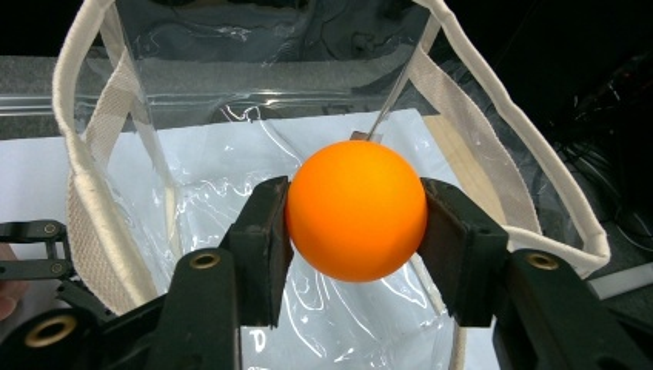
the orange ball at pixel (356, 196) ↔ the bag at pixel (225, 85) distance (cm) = 25
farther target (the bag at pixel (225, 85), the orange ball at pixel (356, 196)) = bag
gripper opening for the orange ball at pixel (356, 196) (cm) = 4
